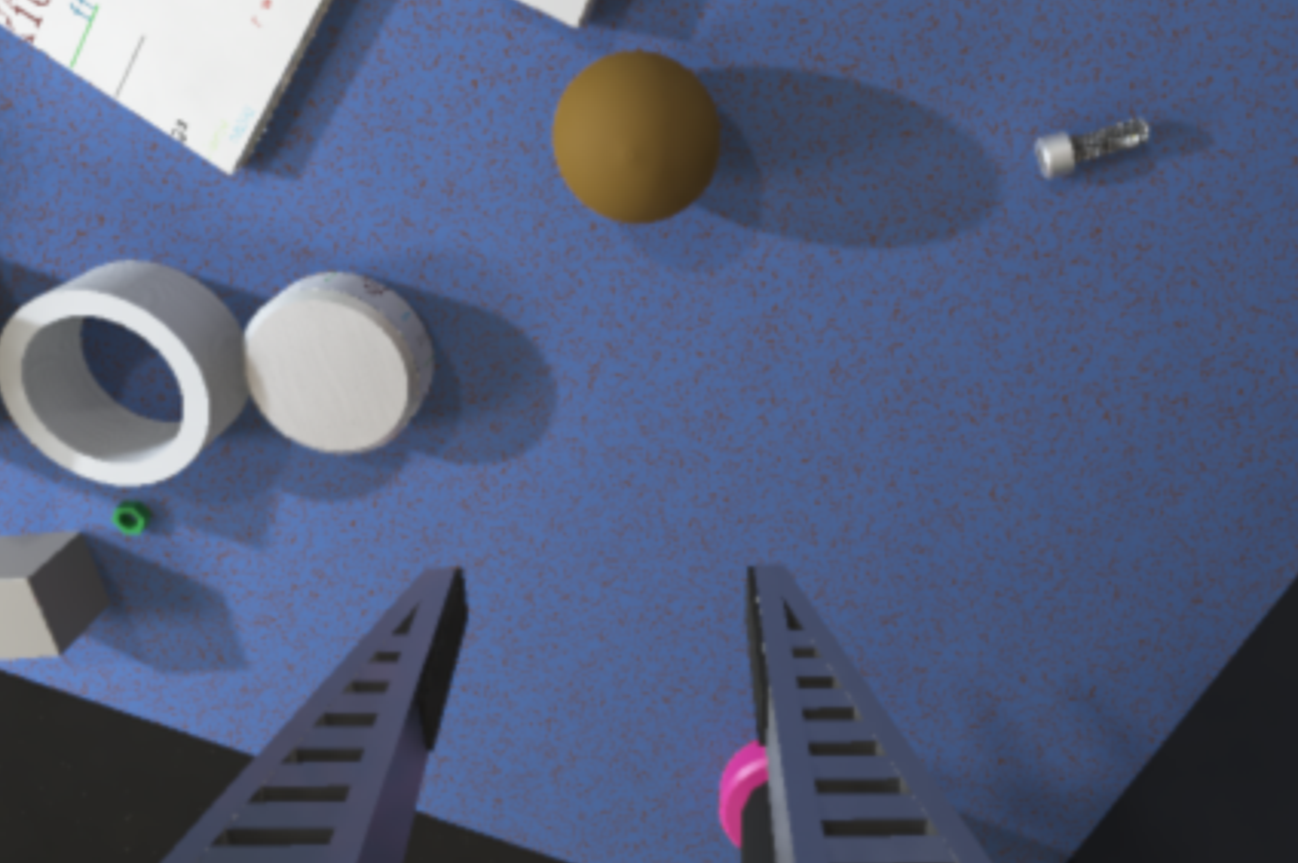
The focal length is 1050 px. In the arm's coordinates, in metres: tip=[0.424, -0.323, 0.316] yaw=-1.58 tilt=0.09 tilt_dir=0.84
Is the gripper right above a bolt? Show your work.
Bolt: at (1088, 145)
Where the gripper would land: (694, 183)
Offset right in the image: about 0.170 m
Offset up in the image: about 0.011 m
Image right, in the arm's axes = (cos(yaw), sin(yaw)) = (cos(-1.58), sin(-1.58)) = (-0.009, -1.000)
Image up, in the arm's axes = (-sin(yaw), cos(yaw)) = (1.000, -0.009)
Move = offset right * image right + offset up * image up = 0.170 * (-0.009, -1.000) + 0.011 * (1.000, -0.009) = (0.009, -0.170) m
Target = tip + move = (0.424, -0.323) + (0.009, -0.170) = (0.433, -0.493) m
Distance to move = sqrt(0.009^2 + (-0.170)^2) = 0.170 m
Lined up (within 0.02 m)? 0.170 >= 0.02, so no
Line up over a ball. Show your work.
Ball: at (638, 136)
Where the gripper would land: (694, 183)
Offset right in the image: about -0.021 m
Offset up in the image: about 0.021 m
Image right, in the arm's axes = (cos(yaw), sin(yaw)) = (cos(-1.58), sin(-1.58)) = (-0.009, -1.000)
Image up, in the arm's axes = (-sin(yaw), cos(yaw)) = (1.000, -0.009)
Move = offset right * image right + offset up * image up = -0.021 * (-0.009, -1.000) + 0.021 * (1.000, -0.009) = (0.021, 0.021) m
Target = tip + move = (0.424, -0.323) + (0.021, 0.021) = (0.445, -0.302) m
Distance to move = sqrt(0.021^2 + 0.021^2) = 0.030 m
Already lined up (within 0.02 m)? 0.030 >= 0.02, so no
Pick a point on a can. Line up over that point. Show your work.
Can: at (338, 362)
Where the gripper would land: (694, 183)
Offset right in the image: about -0.168 m
Offset up in the image: about -0.093 m
Image right, in the arm's axes = (cos(yaw), sin(yaw)) = (cos(-1.58), sin(-1.58)) = (-0.009, -1.000)
Image up, in the arm's axes = (-sin(yaw), cos(yaw)) = (1.000, -0.009)
Move = offset right * image right + offset up * image up = -0.168 * (-0.009, -1.000) + (-0.093) * (1.000, -0.009) = (-0.091, 0.169) m
Target = tip + move = (0.424, -0.323) + (-0.091, 0.169) = (0.333, -0.154) m
Distance to move = sqrt((-0.091)^2 + 0.169^2) = 0.192 m
Already lined up (within 0.02 m)? 0.192 >= 0.02, so no
